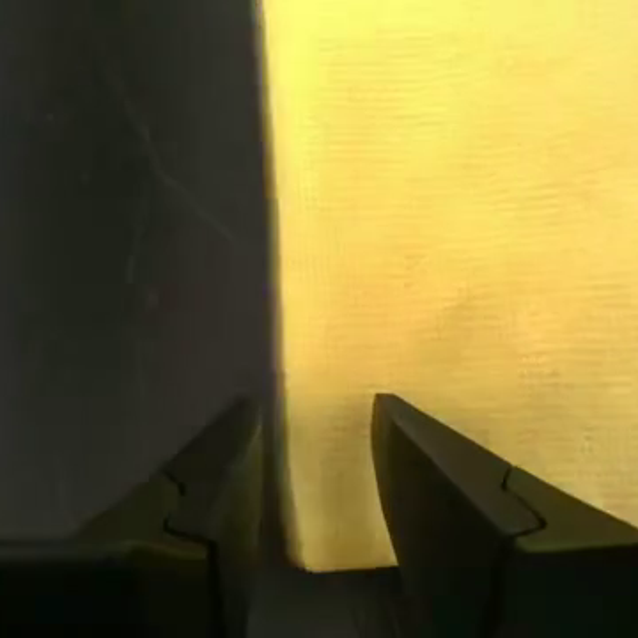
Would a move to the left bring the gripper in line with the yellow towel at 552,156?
No.
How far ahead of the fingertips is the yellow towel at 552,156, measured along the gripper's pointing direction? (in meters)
0.030
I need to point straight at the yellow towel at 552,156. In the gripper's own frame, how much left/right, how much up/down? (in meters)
right: 0.050 / up: 0.048
